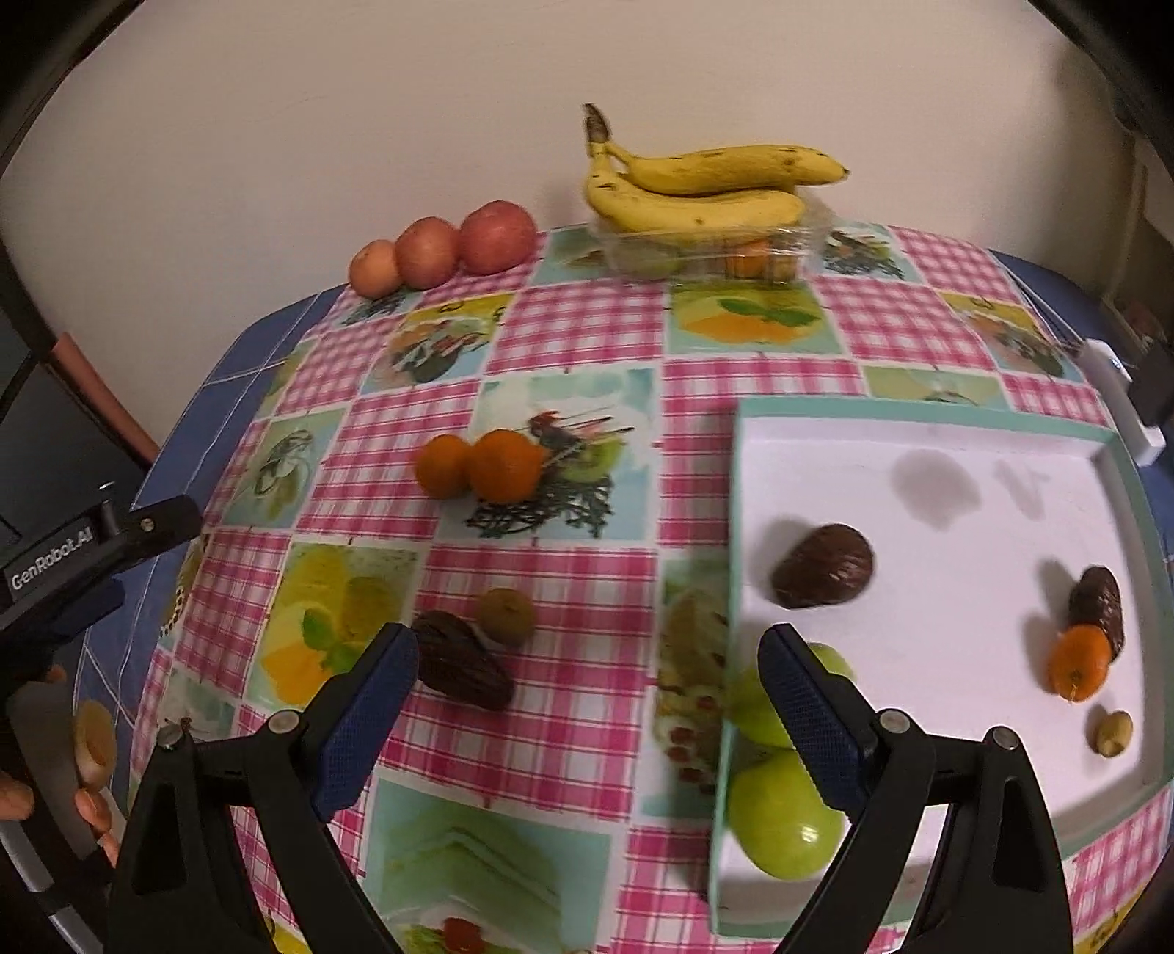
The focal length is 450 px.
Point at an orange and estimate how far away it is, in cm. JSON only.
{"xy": [442, 461], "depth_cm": 23.2}
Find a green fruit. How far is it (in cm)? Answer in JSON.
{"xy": [776, 813], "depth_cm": 10.7}
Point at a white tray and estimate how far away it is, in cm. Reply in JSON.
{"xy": [952, 584], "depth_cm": 15.5}
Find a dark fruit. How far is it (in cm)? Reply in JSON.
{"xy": [829, 564], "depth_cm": 15.3}
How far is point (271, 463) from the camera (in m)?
0.321
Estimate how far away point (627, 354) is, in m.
0.273
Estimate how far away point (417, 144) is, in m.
0.350
